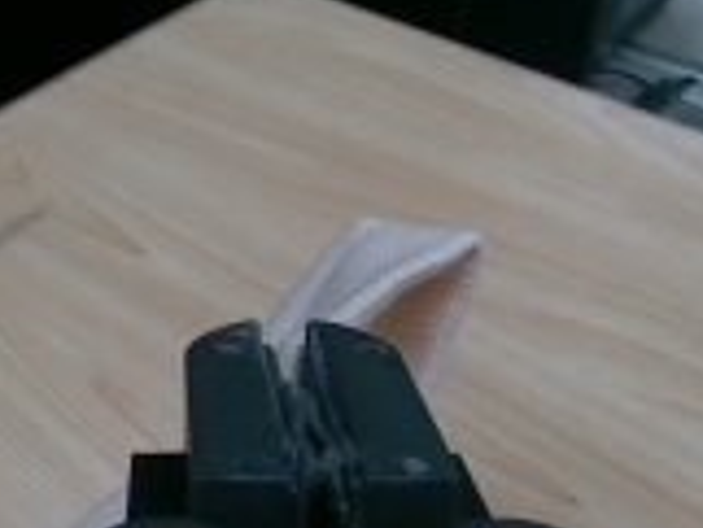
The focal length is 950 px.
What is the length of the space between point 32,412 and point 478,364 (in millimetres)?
143

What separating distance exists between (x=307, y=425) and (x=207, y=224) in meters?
0.284

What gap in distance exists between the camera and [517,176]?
383 millimetres

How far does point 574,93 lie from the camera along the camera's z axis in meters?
0.428

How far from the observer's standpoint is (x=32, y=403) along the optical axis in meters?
0.294

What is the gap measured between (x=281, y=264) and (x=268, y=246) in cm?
1.1

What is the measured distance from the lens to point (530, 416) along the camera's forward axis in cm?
29.5

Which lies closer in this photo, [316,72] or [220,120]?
[220,120]

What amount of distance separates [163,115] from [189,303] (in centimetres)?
12.2

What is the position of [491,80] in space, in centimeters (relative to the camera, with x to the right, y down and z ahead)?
(5.8, -7.9, 43.5)

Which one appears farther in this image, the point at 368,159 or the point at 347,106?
the point at 347,106

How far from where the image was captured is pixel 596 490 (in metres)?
0.275

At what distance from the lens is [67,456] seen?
279 millimetres

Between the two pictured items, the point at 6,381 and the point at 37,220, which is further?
the point at 37,220

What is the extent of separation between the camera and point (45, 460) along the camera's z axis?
0.910 feet

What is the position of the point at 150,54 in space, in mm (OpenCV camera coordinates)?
(-98, -100, 457)

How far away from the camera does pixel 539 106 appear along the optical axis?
0.421 metres

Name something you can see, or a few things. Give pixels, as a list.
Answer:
- sock (386, 290)
